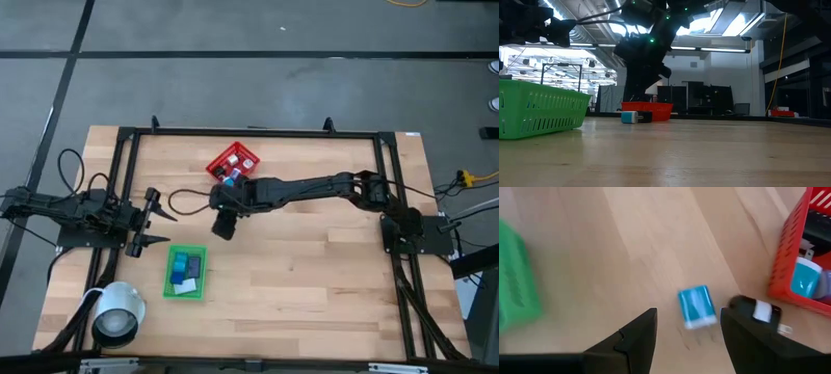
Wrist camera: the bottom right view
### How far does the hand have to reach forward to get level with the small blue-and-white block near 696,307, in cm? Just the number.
4.0

